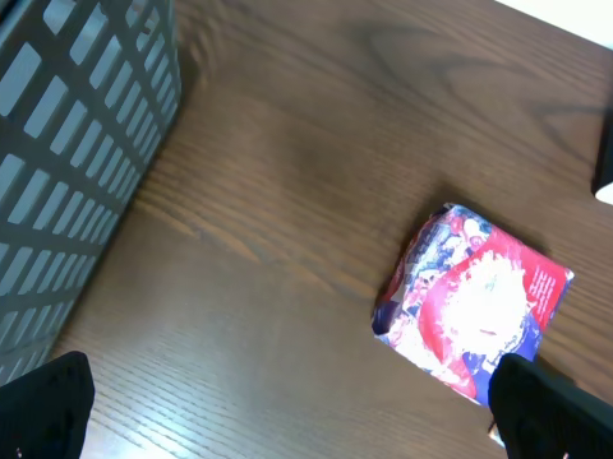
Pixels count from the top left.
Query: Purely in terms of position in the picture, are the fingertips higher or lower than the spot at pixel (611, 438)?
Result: Higher
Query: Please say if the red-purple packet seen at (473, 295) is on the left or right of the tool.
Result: Right
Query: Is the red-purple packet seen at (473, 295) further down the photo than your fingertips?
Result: No
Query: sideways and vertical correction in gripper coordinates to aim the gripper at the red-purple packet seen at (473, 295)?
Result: 14.3 centimeters to the right / 11.5 centimeters down
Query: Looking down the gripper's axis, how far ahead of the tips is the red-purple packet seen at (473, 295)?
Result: Approx. 19.7 centimeters
